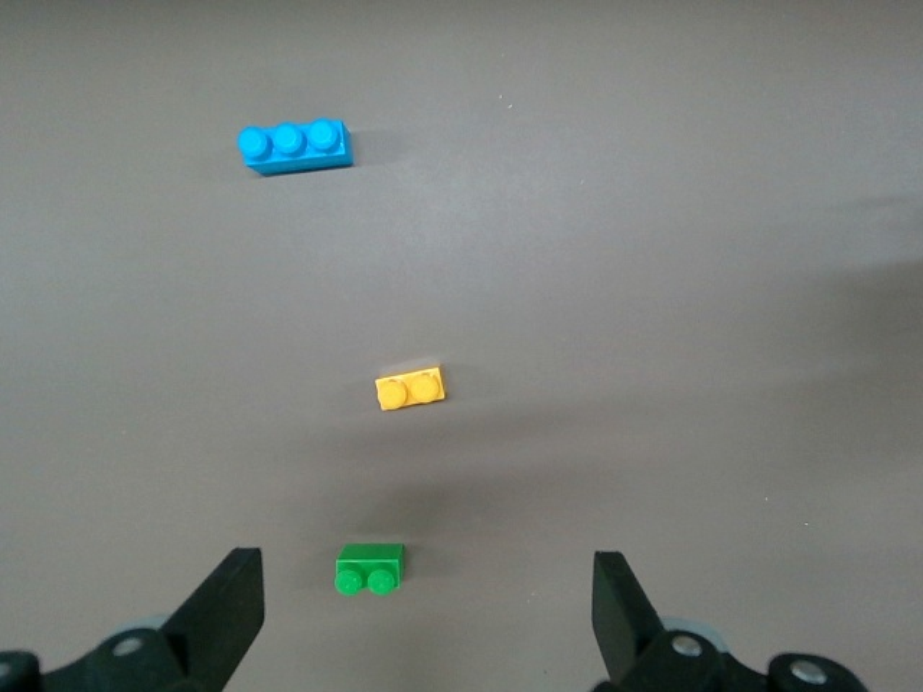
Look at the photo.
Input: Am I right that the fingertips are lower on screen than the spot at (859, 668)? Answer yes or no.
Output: No.
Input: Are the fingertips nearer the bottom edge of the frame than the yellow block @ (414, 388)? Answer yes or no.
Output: Yes.
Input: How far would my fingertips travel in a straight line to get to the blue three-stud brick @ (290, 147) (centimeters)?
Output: ~44.4 cm.
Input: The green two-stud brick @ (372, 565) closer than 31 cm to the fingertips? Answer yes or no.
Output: No.
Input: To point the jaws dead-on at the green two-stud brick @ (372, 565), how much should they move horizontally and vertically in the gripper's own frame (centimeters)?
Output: Left by 8.4 cm and down by 18.7 cm.
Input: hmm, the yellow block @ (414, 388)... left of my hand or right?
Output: Left.
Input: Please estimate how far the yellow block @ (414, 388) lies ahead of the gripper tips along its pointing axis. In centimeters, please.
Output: ~37.2 cm.
